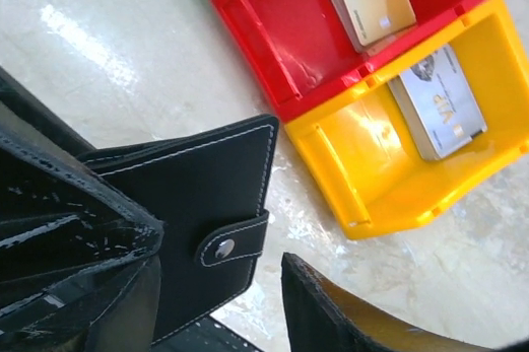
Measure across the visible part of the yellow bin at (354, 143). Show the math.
Real span ~ 11.7 cm
Opposite edges: (391, 63), (469, 189)
Span in the image = sqrt((469 - 391)**2 + (189 - 63)**2) = 148 px
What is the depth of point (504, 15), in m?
0.299
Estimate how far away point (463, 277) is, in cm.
40.6
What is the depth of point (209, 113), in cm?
35.5
